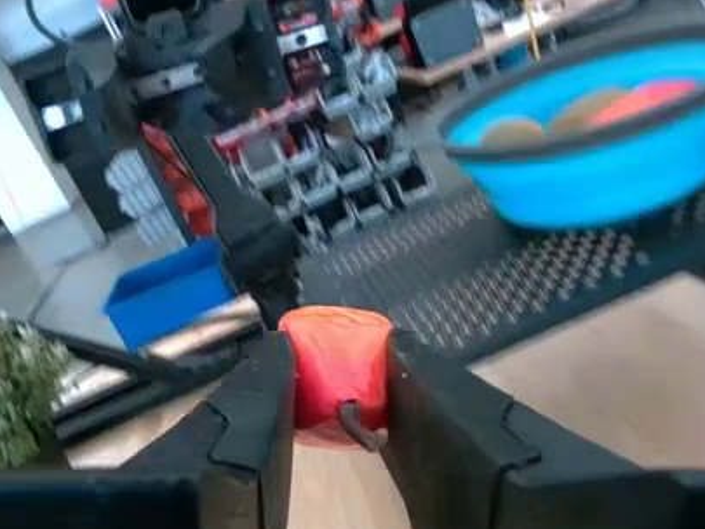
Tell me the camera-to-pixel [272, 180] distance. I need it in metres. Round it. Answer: The range from the camera to pixel [272, 180] is 2.2 meters.
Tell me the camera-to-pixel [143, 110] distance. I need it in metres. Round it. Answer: The range from the camera to pixel [143, 110] is 0.3 meters.
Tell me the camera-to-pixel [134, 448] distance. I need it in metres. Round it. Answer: The range from the camera to pixel [134, 448] is 0.6 meters.
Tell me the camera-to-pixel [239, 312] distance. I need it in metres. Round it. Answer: The range from the camera to pixel [239, 312] is 0.8 meters.
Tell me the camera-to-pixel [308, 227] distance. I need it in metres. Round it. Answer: The range from the camera to pixel [308, 227] is 2.3 meters.
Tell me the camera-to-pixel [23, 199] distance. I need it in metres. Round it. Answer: The range from the camera to pixel [23, 199] is 4.7 meters.
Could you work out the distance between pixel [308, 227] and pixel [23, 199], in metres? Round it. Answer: The vector from pixel [308, 227] to pixel [23, 199] has a length of 3.7 meters.
